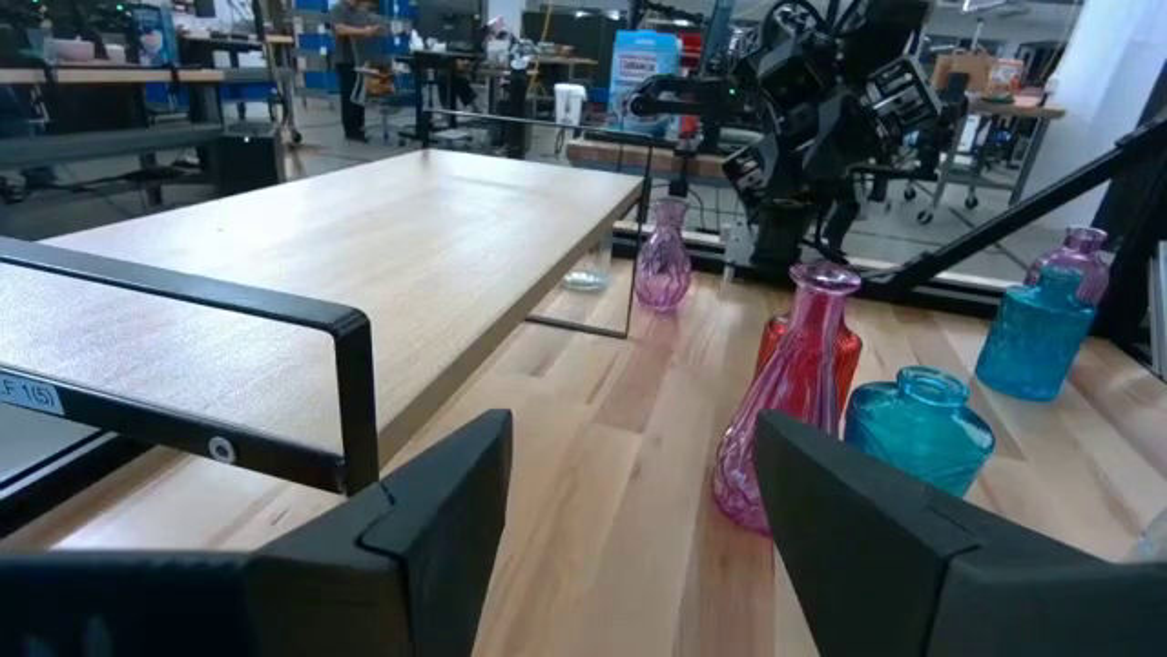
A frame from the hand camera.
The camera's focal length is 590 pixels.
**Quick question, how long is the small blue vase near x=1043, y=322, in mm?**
113 mm

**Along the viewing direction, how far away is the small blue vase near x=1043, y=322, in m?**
0.488 m

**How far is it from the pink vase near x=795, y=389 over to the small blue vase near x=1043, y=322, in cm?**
33.6 cm

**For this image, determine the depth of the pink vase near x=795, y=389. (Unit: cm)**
29.9 cm

